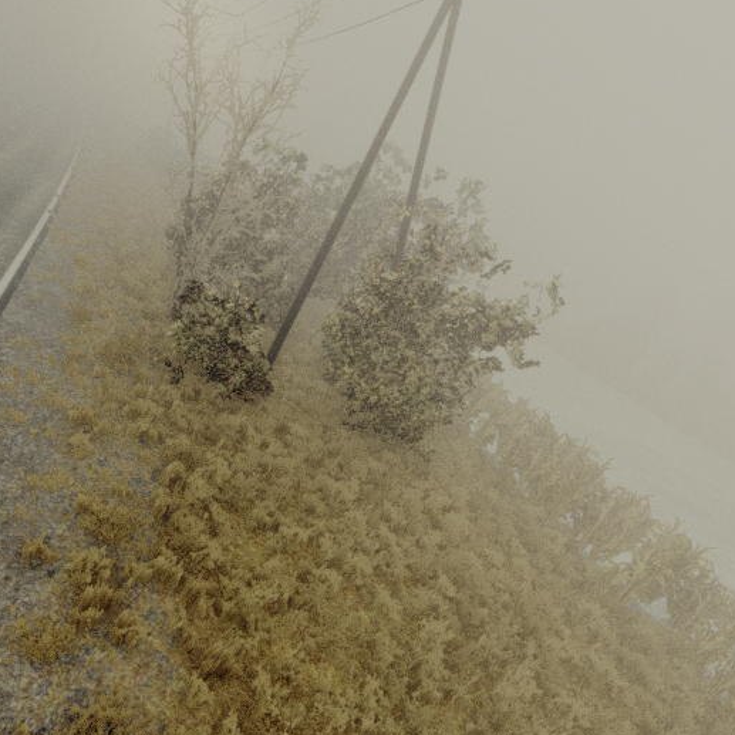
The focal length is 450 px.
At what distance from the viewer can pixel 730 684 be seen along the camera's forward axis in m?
8.89

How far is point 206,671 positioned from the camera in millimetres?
5196

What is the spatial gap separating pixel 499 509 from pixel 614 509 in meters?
3.19

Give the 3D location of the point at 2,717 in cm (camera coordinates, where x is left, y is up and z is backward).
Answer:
(350, -335, -402)

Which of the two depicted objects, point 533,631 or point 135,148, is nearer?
point 533,631

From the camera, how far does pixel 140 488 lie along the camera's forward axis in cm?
728

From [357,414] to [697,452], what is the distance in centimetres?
3214

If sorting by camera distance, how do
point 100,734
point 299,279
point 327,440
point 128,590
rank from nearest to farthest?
point 100,734
point 128,590
point 327,440
point 299,279

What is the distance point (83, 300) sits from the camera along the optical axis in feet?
39.8

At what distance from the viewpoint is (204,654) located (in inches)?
210

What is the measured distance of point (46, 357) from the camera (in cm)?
905

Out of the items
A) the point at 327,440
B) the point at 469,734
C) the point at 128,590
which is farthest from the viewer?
the point at 327,440

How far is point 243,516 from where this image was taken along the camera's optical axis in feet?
26.0

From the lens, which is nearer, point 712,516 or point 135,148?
point 712,516

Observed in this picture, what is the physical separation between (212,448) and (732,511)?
2658 cm

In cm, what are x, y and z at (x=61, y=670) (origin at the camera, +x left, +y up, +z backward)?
(329, -326, -457)

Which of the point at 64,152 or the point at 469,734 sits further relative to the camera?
the point at 64,152

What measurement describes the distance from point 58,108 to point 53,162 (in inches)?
1314

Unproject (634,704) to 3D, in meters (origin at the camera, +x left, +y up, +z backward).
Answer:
(-4.58, -5.84, -8.13)
